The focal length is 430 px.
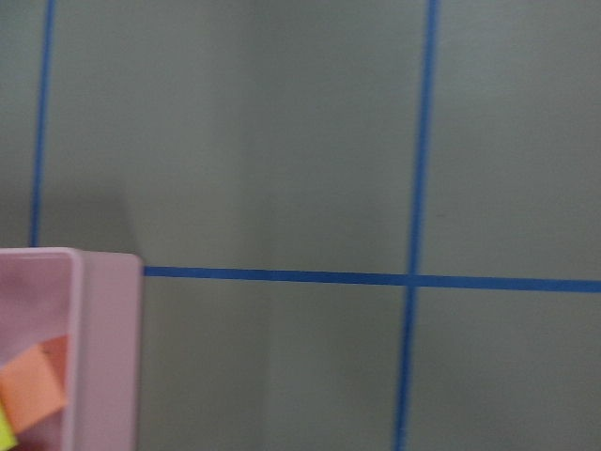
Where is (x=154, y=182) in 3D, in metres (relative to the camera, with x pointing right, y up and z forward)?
(-0.143, 0.040, 0.423)

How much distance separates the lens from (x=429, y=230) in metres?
0.383

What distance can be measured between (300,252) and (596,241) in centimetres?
25.2

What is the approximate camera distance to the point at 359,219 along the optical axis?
1.286ft

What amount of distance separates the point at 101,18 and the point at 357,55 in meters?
0.264

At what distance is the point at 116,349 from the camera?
376 mm

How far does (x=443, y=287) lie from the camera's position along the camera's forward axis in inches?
14.90

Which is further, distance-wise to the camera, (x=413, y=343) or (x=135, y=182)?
(x=135, y=182)

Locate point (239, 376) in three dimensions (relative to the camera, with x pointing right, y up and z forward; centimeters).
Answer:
(-5.6, -14.1, 40.2)

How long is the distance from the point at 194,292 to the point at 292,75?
225mm

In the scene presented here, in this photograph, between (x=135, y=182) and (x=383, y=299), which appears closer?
(x=383, y=299)

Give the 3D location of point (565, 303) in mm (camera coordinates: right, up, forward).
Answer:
(223, -67, 363)

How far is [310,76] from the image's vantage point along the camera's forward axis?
0.404 m

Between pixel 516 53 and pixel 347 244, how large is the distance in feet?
0.729

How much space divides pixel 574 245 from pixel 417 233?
12.9cm

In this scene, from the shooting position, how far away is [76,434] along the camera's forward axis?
32.2cm

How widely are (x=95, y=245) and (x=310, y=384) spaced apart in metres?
0.249

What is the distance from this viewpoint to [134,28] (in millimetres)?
433

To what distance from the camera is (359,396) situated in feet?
1.265

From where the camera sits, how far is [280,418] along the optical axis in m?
0.395
